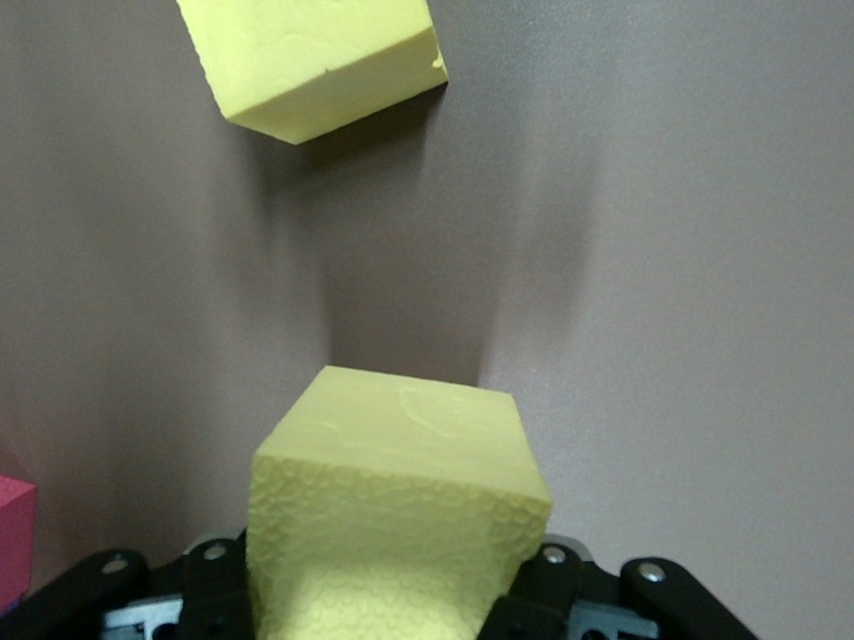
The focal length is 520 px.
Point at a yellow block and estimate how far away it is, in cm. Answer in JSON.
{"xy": [298, 70], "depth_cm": 13.8}
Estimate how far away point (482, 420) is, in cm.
13.4
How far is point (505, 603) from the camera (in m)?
0.09
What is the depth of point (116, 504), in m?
0.24
